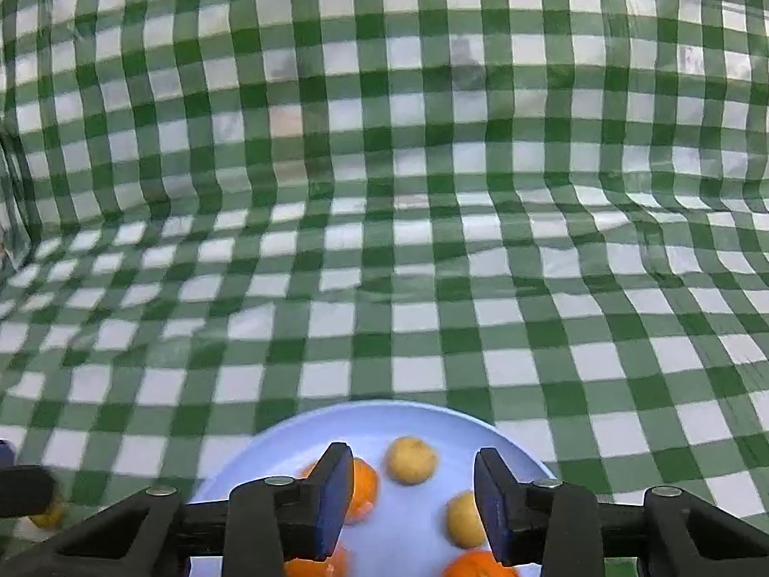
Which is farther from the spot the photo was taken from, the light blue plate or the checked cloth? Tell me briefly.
Farther: the checked cloth
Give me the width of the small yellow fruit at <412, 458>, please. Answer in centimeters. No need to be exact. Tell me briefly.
Just about 3 centimeters.
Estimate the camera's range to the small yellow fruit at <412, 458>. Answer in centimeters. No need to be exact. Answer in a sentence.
It's roughly 27 centimeters from the lens.
